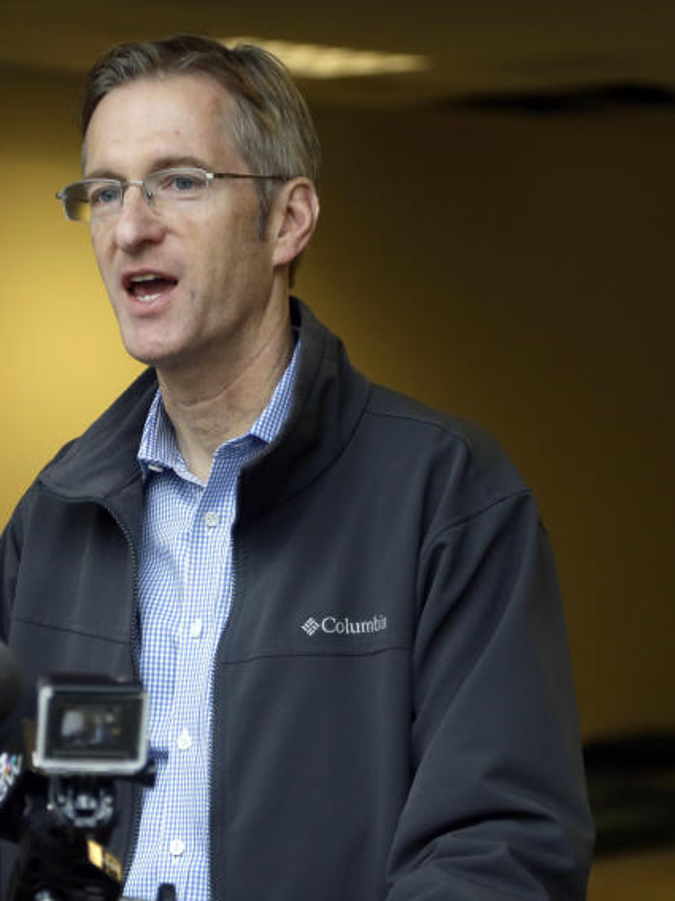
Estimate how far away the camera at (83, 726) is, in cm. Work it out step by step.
Edges: (34, 727), (148, 726)
True size ≈ 5.4 cm
Apparent size = √((148 - 34)² + (727 - 726)²) = 114 px
Focal length ≈ 8620 px
Distance = focal length · true size / apparent size = 8620 · 5.4 / 114 = 408.3 cm
